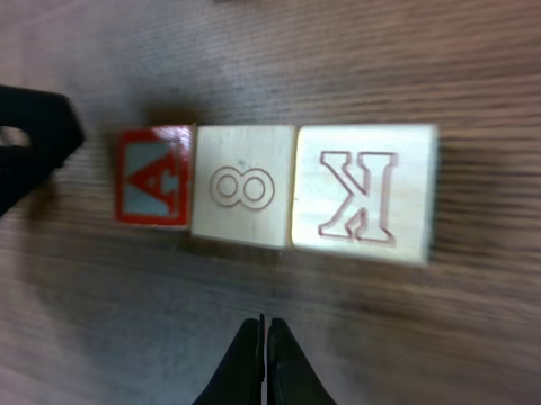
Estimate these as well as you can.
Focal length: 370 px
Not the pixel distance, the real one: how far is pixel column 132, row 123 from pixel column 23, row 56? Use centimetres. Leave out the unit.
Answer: 9.0
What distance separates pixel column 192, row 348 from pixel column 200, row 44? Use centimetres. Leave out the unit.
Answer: 11.5
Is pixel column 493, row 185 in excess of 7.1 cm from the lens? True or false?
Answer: True
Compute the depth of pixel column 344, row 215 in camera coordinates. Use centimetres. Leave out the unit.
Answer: 8.2
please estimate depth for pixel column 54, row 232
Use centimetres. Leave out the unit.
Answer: 17.5
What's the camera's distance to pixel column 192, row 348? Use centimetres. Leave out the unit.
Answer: 13.8
